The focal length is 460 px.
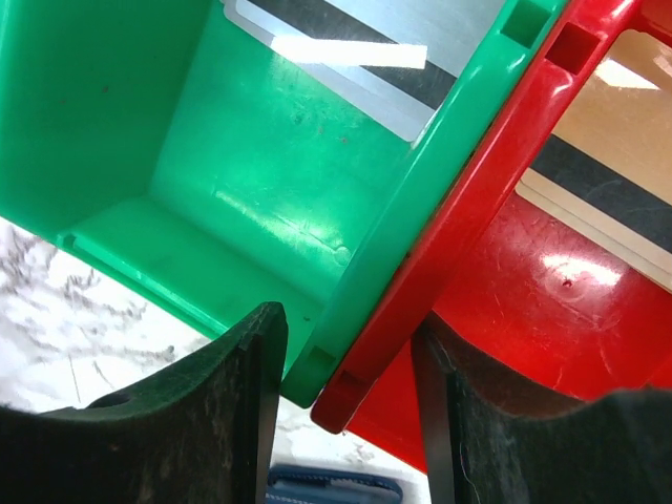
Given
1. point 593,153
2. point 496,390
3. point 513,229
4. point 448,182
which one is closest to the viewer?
point 496,390

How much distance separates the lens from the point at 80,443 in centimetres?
4.7

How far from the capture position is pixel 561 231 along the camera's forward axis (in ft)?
0.524

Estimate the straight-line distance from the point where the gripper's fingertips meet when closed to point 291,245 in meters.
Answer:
0.055

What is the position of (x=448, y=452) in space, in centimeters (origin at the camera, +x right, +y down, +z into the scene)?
(2.0, 3.6, 8.0)

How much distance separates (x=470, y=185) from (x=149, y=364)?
210 mm

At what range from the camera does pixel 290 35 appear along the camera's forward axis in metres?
0.166

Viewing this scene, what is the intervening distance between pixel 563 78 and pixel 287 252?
0.434 feet

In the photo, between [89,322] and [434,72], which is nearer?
[434,72]

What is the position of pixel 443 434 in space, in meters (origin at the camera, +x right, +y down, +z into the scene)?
(0.021, 0.035, 0.086)

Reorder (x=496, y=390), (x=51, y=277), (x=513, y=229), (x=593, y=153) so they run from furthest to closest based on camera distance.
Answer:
(x=51, y=277) > (x=513, y=229) > (x=593, y=153) > (x=496, y=390)

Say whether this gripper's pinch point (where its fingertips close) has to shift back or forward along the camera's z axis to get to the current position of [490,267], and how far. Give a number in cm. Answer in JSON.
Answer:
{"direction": "forward", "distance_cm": 2.4}

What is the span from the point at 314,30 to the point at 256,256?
93 mm

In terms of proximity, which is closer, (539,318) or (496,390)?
(496,390)

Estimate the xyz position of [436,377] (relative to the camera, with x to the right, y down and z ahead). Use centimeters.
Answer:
(2.1, 2.6, 9.3)

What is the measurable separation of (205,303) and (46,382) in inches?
6.67

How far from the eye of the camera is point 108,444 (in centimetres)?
4.9

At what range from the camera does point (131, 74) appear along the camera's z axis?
0.514 feet

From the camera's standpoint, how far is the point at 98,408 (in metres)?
0.067

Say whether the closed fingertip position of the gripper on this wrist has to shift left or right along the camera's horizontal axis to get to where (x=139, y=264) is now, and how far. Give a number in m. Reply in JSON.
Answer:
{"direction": "left", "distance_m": 0.077}

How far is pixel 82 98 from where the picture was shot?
0.145 meters

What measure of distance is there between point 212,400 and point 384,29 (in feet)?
0.436

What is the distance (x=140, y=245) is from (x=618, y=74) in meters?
0.176

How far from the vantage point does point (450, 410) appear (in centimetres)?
7.8

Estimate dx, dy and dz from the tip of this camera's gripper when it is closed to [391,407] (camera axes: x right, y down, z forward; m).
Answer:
(0.018, 0.042, 0.029)

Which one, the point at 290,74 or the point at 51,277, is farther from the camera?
the point at 51,277

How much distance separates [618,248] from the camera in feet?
0.489
